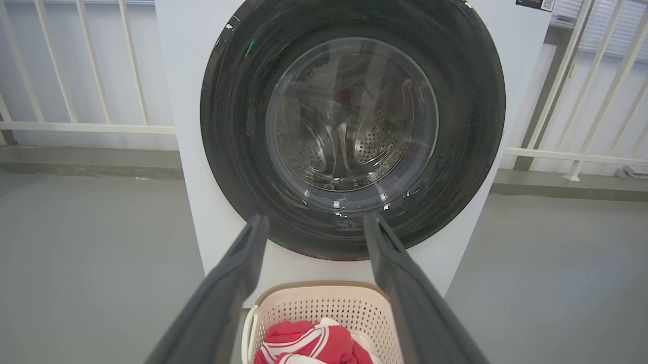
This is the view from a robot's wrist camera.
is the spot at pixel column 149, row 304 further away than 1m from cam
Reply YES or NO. NO
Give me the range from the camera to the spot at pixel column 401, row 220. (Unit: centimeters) 45.7cm
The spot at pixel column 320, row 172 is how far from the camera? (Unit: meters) 0.478m
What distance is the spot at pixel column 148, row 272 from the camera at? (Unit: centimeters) 68.6cm
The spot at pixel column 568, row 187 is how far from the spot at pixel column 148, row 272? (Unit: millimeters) 1818mm
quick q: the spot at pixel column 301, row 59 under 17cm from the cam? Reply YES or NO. NO
